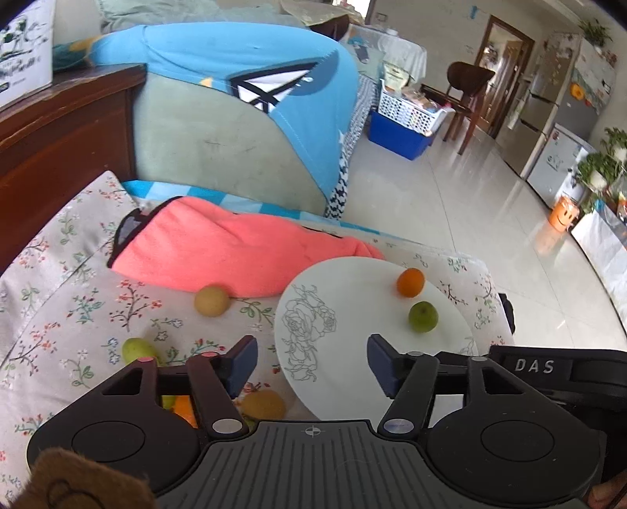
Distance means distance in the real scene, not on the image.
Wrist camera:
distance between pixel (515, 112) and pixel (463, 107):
153.5 centimeters.
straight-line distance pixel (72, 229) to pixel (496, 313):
53.4 centimeters.
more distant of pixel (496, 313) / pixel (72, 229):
Pixel (496, 313).
